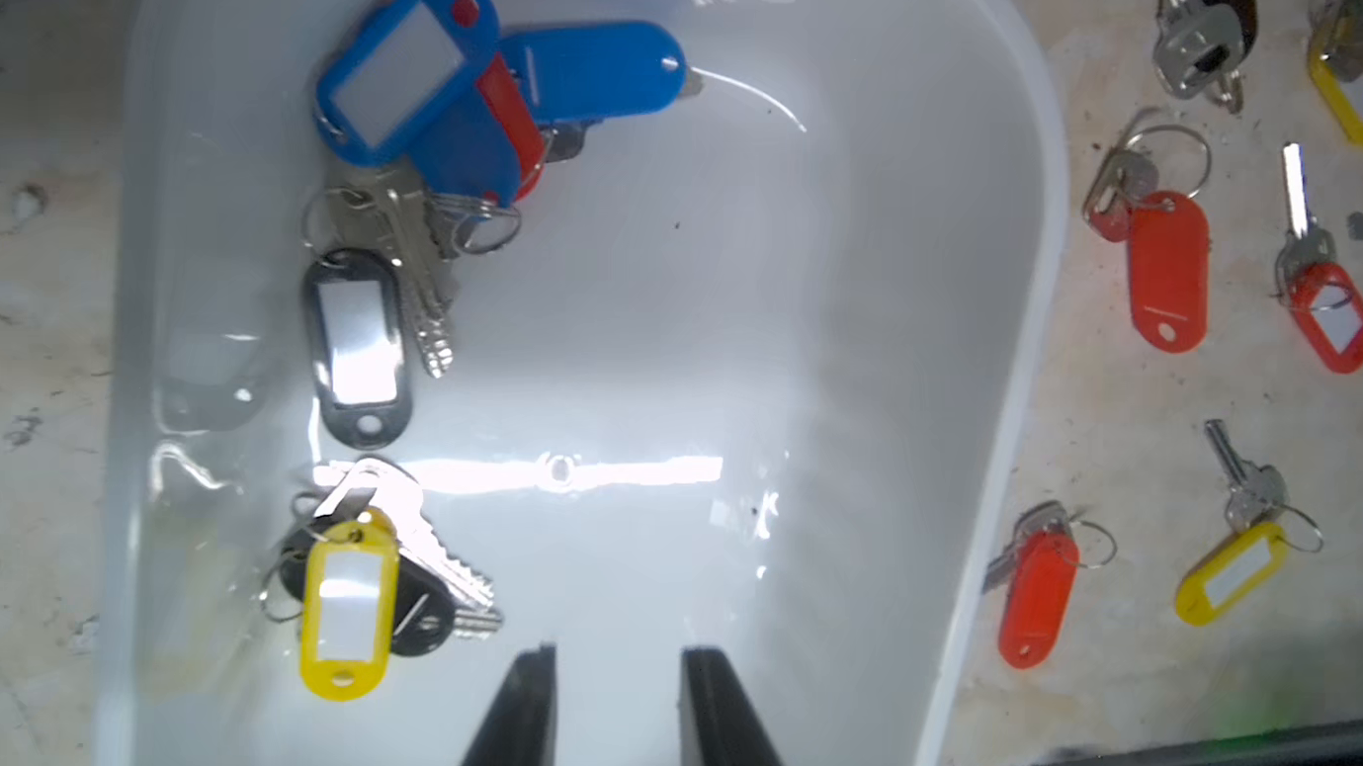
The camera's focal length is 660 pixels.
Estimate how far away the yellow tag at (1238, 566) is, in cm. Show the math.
Actual size ≈ 5.0 cm
Opposite edges: (1179, 615), (1282, 531)
Size in pixels = √((1282 - 1179)² + (615 - 531)²) = 133 px
Depth = focal length × actual size / size in pixels = 660 × 5.0 / 133 = 24.8 cm
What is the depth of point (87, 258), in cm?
15.2
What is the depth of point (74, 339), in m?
0.154
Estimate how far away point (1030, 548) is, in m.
0.224
